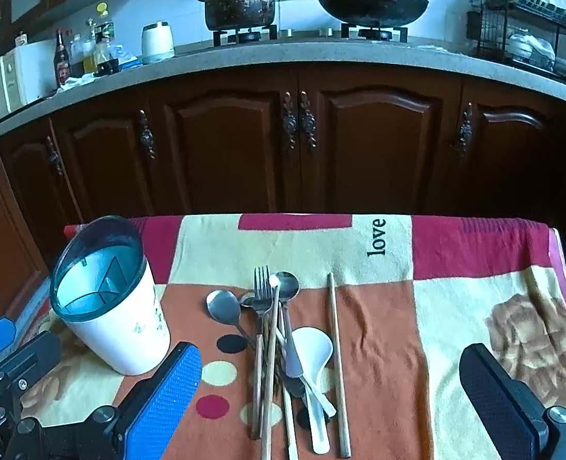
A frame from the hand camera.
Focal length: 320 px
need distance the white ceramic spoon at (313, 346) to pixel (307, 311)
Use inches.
2.3 inches
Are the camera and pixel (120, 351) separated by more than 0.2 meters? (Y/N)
Y
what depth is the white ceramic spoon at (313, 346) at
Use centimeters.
33.0 centimeters
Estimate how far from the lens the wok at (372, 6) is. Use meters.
0.694 meters
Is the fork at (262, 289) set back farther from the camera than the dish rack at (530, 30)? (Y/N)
N
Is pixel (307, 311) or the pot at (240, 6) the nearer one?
Pixel (307, 311)
